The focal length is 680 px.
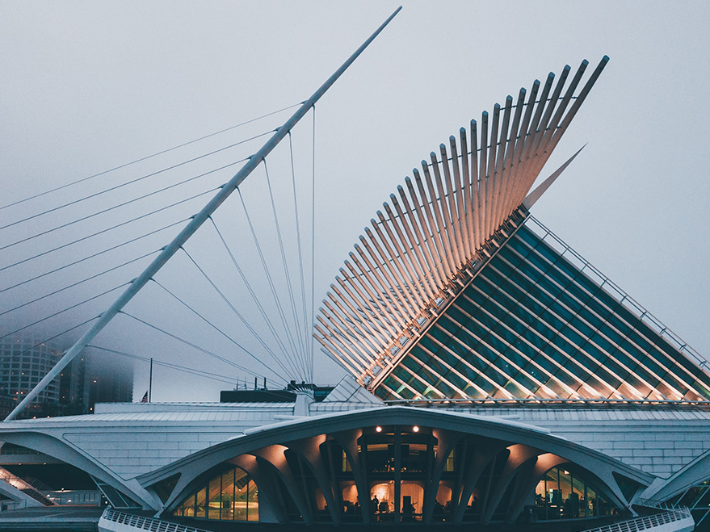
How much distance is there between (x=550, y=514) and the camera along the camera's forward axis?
1200 inches

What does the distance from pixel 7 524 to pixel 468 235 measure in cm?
2573

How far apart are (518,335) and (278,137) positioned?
1580 centimetres

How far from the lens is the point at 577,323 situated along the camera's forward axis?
34.6 meters

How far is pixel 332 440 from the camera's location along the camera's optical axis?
28413 millimetres

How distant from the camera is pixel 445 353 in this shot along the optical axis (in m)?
34.6

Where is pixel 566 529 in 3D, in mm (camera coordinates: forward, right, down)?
(26691, 8501, 10600)

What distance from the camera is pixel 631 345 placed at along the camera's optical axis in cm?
3399

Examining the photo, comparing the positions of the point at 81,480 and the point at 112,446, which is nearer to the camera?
the point at 112,446

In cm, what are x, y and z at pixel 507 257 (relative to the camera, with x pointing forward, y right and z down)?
(3624, 831, -44)

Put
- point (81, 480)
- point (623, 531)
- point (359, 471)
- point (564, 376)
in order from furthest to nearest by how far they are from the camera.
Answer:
point (81, 480), point (564, 376), point (359, 471), point (623, 531)

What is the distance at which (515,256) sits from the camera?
36210 millimetres

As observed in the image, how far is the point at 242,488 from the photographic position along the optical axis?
31.9m

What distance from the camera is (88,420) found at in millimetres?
33776

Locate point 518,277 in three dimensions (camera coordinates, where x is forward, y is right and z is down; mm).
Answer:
(35683, 8793, 608)

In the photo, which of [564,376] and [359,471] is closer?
[359,471]

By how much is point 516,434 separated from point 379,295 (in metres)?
11.6

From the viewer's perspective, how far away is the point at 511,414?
3147 centimetres

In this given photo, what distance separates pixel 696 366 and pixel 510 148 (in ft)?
50.9

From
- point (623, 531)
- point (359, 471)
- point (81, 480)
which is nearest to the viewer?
point (623, 531)

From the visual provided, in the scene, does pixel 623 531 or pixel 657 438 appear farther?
pixel 657 438

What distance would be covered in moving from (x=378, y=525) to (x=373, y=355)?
9.01 m

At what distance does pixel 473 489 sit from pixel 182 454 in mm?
13671
